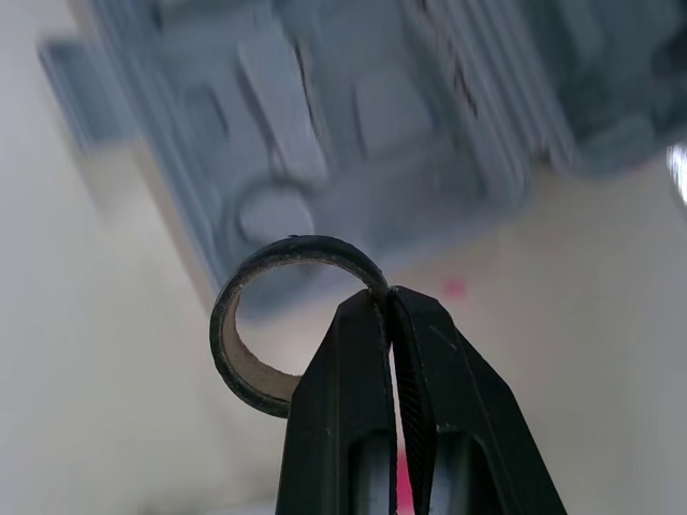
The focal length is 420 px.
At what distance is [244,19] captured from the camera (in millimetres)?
147

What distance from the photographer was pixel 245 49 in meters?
0.146

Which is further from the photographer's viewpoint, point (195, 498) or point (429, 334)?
point (195, 498)

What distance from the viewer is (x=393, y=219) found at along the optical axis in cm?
14.7

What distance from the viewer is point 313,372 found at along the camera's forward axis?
6.9 cm

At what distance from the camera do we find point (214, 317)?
8.5cm

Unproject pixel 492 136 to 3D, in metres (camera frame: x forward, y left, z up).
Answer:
(0.142, -0.049, 0.041)

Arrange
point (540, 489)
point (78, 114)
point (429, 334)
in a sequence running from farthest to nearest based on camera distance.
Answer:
point (78, 114), point (429, 334), point (540, 489)

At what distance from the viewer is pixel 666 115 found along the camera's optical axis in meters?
0.138

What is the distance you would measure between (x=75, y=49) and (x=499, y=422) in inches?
6.70

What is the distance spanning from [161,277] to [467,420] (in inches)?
5.27

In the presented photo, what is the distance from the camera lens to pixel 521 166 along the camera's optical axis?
0.467ft

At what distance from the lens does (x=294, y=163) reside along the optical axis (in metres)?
0.146

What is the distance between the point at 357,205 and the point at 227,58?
0.228 ft

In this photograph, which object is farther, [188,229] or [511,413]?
[188,229]

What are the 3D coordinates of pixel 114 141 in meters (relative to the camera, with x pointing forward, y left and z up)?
(0.144, 0.080, 0.041)

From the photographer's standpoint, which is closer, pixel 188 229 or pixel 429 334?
pixel 429 334

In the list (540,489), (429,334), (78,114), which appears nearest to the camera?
(540,489)

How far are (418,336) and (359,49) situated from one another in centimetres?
11.4

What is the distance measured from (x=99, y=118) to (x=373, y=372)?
0.447 ft

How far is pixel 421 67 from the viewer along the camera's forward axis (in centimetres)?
14.5

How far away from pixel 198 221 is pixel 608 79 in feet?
0.486

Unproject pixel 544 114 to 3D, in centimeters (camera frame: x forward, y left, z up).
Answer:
(13.5, -6.4, 4.7)
